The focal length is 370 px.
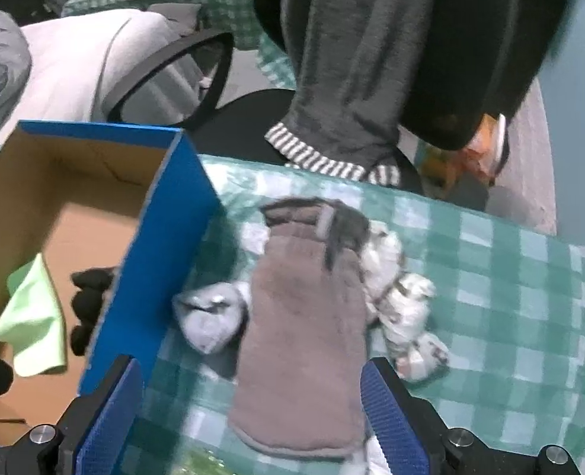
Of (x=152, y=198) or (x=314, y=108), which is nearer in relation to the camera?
(x=152, y=198)

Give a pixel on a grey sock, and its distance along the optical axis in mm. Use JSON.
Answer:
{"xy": [209, 318], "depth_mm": 277}

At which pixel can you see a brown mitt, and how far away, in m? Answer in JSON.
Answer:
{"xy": [300, 353], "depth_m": 0.270}

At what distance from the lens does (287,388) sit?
10.29 inches

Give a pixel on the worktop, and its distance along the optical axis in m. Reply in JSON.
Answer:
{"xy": [531, 313], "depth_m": 0.294}

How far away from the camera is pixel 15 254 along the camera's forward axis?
1.112 ft

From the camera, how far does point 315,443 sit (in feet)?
0.817

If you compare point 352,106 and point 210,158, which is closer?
point 210,158

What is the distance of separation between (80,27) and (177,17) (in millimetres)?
406

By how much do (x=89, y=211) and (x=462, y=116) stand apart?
49.3cm

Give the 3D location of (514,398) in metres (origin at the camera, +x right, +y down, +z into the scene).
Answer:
(0.208, 0.138, 0.265)

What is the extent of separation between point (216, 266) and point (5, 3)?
1.945m

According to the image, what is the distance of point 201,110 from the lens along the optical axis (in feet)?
2.357

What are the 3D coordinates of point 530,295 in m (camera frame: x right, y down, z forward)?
(0.235, 0.050, 0.302)

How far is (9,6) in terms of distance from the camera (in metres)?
1.137

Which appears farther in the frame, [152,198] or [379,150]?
[379,150]

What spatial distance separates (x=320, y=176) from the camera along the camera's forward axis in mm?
366

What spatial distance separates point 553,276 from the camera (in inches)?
12.05

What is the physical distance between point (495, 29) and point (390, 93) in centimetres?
20.9

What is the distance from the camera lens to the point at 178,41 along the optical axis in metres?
0.601
